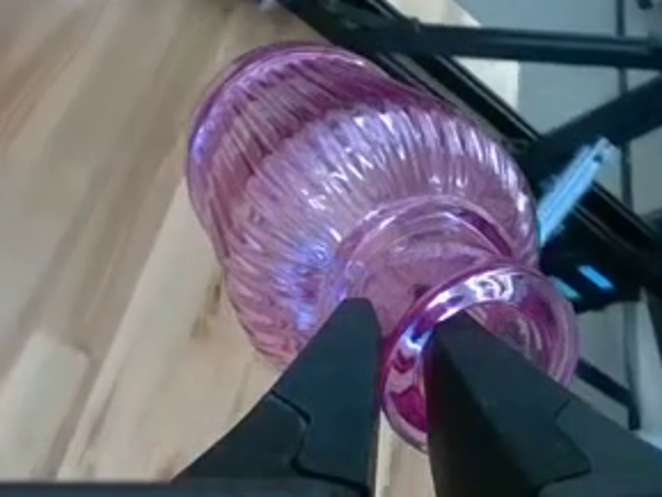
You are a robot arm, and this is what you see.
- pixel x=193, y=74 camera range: 545 mm.
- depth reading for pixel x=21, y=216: 431 mm.
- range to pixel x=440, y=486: 89 mm.
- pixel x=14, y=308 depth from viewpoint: 412 mm.
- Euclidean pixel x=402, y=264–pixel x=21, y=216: 372 mm.
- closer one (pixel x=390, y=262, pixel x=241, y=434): Pixel x=241, y=434.
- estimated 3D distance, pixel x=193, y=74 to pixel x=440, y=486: 496 mm.
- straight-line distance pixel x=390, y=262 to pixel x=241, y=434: 50 mm.
